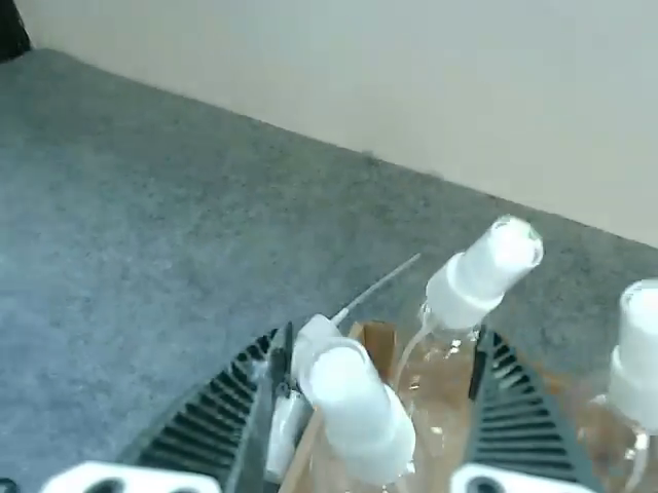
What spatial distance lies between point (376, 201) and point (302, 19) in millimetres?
156

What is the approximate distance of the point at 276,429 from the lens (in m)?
0.227

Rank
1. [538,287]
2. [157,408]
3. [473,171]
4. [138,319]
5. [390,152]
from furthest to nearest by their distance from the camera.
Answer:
[390,152], [473,171], [538,287], [138,319], [157,408]

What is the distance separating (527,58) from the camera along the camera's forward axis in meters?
0.304

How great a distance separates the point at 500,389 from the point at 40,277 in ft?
1.045

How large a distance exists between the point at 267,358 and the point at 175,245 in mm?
255

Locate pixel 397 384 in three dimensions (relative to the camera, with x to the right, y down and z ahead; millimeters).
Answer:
(29, 72, 241)

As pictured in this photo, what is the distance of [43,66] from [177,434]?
589mm

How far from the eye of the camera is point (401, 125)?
0.383 m

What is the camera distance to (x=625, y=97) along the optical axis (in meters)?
0.290

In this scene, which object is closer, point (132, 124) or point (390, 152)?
point (390, 152)

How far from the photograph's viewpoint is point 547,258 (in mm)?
331

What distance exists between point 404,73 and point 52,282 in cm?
29.0

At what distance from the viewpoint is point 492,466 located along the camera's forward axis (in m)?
0.079

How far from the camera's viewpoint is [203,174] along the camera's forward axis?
39.4 centimetres

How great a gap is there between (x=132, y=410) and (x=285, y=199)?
0.188 m

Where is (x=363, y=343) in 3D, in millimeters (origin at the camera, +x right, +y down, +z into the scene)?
(12, 51, 243)

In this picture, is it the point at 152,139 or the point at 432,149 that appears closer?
the point at 432,149

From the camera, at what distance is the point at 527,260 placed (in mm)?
139

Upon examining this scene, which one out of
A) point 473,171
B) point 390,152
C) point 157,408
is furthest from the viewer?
point 390,152

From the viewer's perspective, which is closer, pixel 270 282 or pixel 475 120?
pixel 270 282

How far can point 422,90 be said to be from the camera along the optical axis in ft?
1.166

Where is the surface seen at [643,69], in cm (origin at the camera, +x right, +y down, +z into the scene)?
(18.0, -10.6, 27.6)
